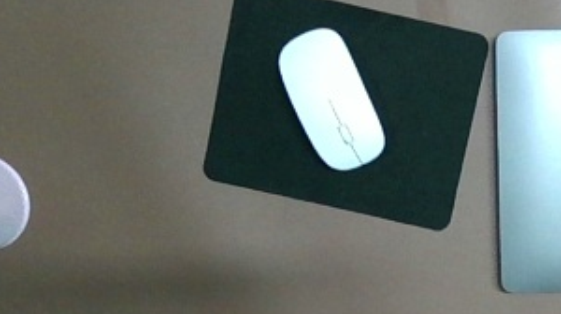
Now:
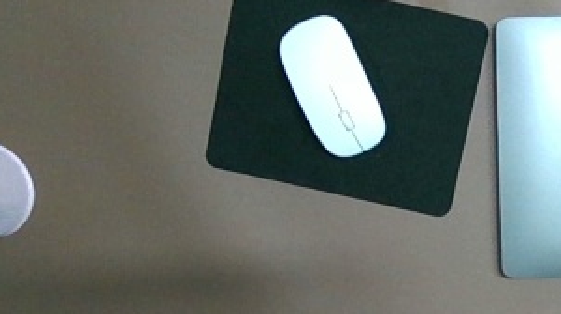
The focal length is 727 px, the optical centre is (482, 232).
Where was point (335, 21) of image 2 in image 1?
[334, 34]
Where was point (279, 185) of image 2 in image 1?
[277, 199]
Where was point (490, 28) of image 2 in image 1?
[490, 42]
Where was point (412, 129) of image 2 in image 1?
[411, 143]
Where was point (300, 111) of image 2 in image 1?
[298, 124]
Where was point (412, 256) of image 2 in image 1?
[411, 271]
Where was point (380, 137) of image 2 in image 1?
[379, 151]
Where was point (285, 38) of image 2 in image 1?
[283, 51]
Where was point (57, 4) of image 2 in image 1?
[54, 16]
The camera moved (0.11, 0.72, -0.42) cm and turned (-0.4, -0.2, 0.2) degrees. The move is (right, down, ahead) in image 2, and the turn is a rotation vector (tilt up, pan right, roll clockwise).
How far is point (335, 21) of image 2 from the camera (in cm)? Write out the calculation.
Match in image 1: (334, 34)
Lens distortion: small
With the camera's turn undone = (334, 34) rotated by (0.4, 0.2, -0.2) degrees = (336, 29)
Parallax in y = 29 − 21 = 8 px, too small to triangulate
Depth by eye ≈ 57.3 cm
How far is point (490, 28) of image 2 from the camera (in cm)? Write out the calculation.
Match in image 1: (490, 42)
Lens distortion: small
With the camera's turn undone = (490, 42) rotated by (0.4, 0.2, -0.2) degrees = (492, 37)
Parallax in y = 37 − 28 = 9 px, too small to triangulate
Depth by eye ≈ 58.4 cm
